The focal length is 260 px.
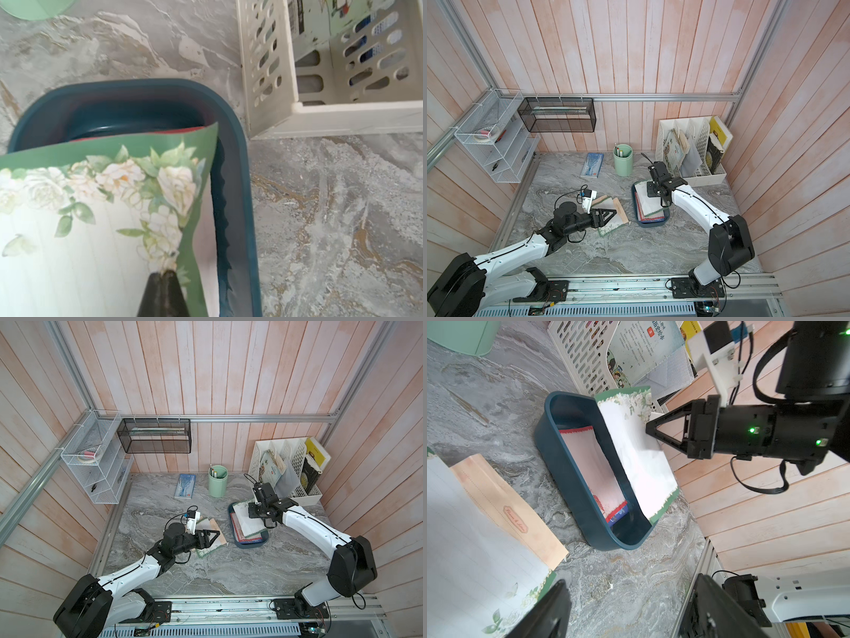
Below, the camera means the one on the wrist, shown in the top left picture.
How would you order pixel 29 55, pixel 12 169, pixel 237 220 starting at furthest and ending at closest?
pixel 29 55 → pixel 237 220 → pixel 12 169

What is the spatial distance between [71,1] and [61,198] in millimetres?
231

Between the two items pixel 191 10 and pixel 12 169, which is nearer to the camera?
pixel 12 169

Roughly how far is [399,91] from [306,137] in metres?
0.073

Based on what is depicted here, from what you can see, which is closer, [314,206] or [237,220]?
[237,220]

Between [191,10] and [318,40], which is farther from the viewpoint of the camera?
[191,10]

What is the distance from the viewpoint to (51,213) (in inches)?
3.63

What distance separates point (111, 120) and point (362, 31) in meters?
0.220

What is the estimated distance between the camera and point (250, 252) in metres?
0.176

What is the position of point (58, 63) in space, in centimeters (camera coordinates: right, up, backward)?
(-15.6, 9.0, -23.0)

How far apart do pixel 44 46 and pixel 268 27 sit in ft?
0.707

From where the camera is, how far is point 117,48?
0.240 metres

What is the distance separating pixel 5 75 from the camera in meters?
0.221

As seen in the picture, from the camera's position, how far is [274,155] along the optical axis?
0.252m

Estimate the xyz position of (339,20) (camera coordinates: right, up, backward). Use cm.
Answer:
(8.1, 8.5, -18.0)

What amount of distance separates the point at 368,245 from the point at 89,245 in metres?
0.246

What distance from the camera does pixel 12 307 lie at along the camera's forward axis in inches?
3.82

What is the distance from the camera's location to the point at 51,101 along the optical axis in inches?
6.44

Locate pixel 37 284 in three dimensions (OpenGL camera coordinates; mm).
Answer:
(-71, -48, -95)

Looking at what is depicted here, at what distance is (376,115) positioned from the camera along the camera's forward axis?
0.608 ft

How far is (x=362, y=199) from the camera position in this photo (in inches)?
10.23

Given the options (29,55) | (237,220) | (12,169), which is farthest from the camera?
(29,55)
